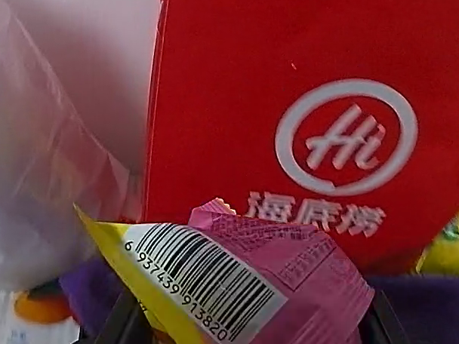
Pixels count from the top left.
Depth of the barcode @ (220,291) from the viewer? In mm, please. 96 mm
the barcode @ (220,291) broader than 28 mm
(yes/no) No
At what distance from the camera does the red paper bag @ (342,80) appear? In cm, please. 23 cm
